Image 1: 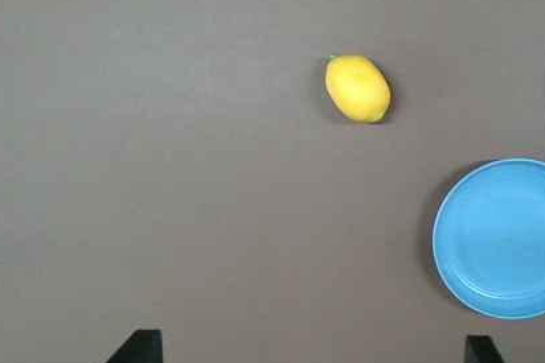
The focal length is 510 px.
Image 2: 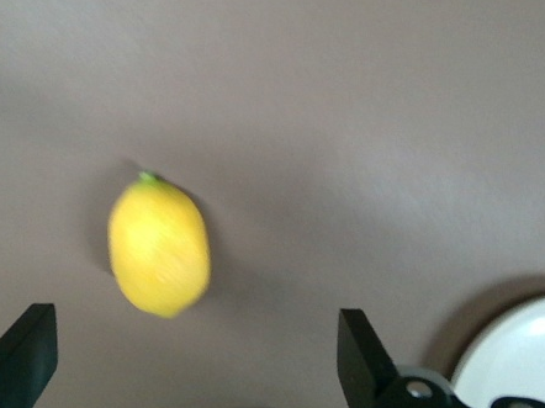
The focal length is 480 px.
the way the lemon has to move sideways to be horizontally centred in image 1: left.
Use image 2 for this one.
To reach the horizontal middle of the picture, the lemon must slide right.
